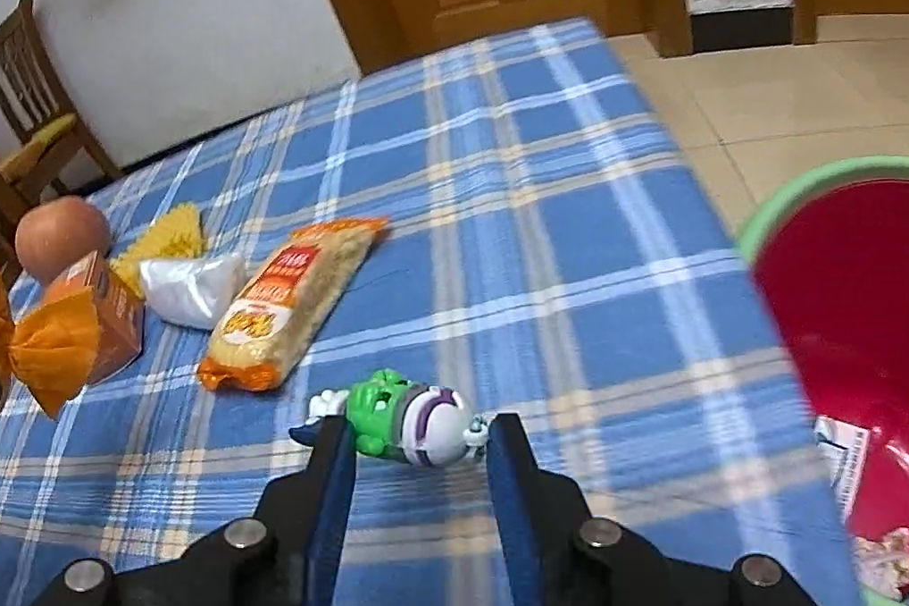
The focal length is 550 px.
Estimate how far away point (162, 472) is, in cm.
20.8
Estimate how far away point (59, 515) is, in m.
0.209
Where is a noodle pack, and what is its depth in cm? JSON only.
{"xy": [292, 307], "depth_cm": 22.2}
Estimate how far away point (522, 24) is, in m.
1.575
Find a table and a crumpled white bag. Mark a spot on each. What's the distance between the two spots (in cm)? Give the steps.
Table: at (506, 172), depth ≈ 26.4 cm
Crumpled white bag: at (194, 289), depth ≈ 24.5 cm
Difference in the image plane ≈ 16.0 cm
Depth difference = 26.4 - 24.5 = 1.9 cm
Straight-line distance = √(difference in the image plane² + depth difference²) = √(16.0² + 1.9²) = 16.1 cm
